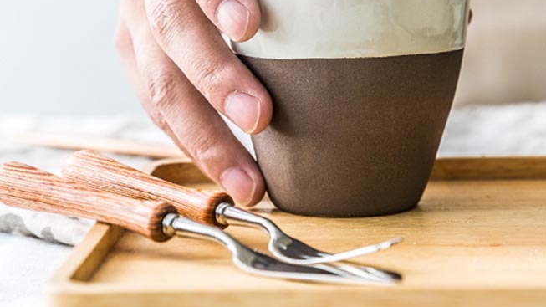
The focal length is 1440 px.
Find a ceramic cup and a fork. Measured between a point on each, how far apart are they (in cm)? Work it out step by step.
Ceramic cup: at (353, 45), depth ≈ 47.5 cm
Fork: at (200, 206), depth ≈ 46.7 cm
Gap in the image plane ≈ 7.2 cm
Depth gap = 47.5 - 46.7 = 0.8 cm
Total distance = √(gap in the image plane² + depth gap²) = √(7.2² + 0.8²) = 7.2 cm
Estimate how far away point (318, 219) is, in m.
0.49
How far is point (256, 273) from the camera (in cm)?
40.8
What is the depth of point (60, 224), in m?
0.49
